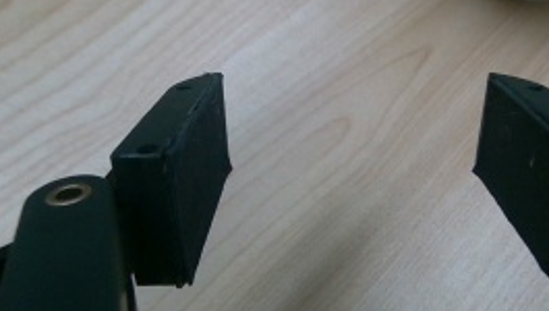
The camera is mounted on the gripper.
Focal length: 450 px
pixel column 365, row 88 distance from viewpoint: 168 mm
camera range gap pixel column 251, row 179 over pixel column 177, row 152: 73 mm
Euclidean pixel column 177, row 152–pixel column 531, row 206: 67 mm
camera proximity pixel column 104, row 59 vs pixel column 61, row 285: Pixel column 61, row 285
pixel column 373, row 283 depth value: 140 mm
pixel column 251, row 179 distance from pixel column 365, row 88: 56 mm
